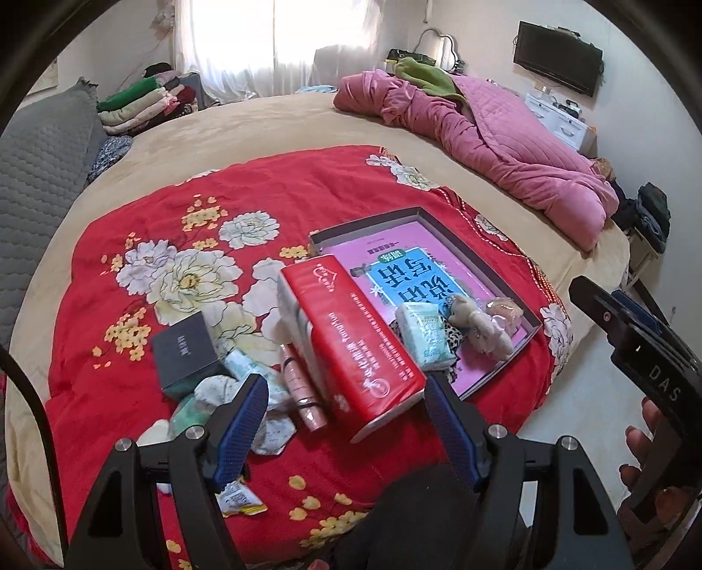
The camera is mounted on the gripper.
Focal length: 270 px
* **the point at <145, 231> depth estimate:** 0.430 meters.
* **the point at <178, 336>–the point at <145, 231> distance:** 0.354 meters.
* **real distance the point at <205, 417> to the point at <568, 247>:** 0.799 meters.
